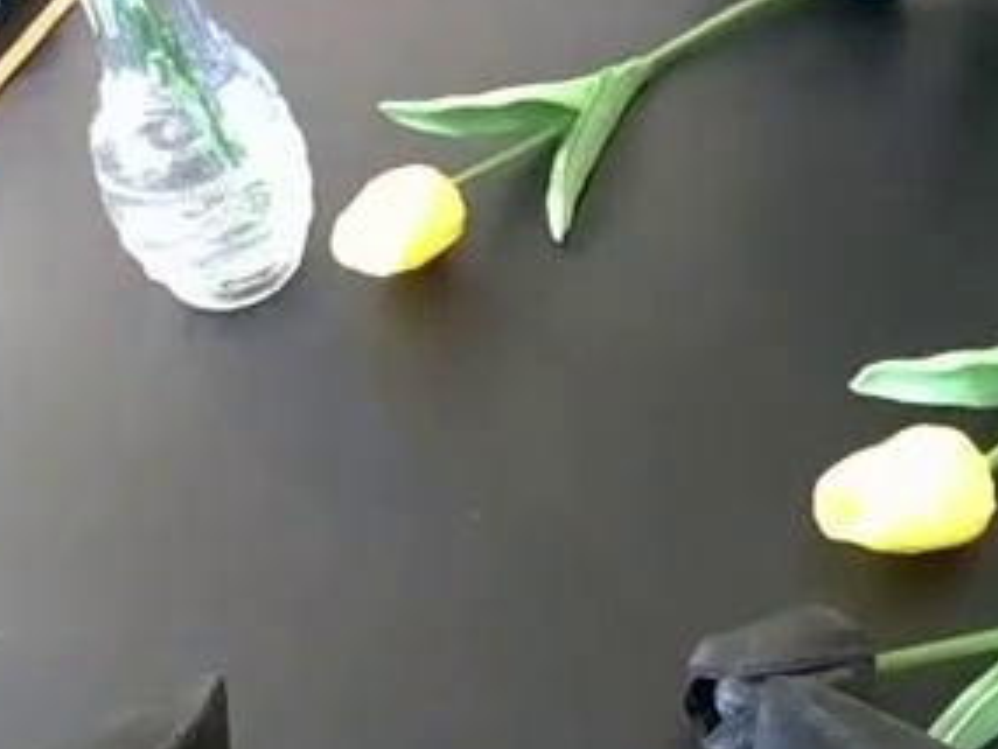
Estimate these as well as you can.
Asked to hand over the left-hand one of the two as seen in the picture, which would you give, the smooth yellow tulip near (905, 495) or the bloom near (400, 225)? Answer: The bloom
Looking at this photo, which side of the dark tulip near (803, 645) holds the bloom, left or right? Answer: Left
Suppose a camera move to centre the dark tulip near (803, 645) is too large. Which side of centre will the dark tulip near (803, 645) end up on, left or right? Answer: Left
Which of the dark tulip near (803, 645) or the smooth yellow tulip near (905, 495) leaves more empty space between itself and the top of the image? Answer: The dark tulip
If this image were a map with north pointing down, which of the dark tulip near (803, 645) or the bloom would lie further north? Answer: The dark tulip
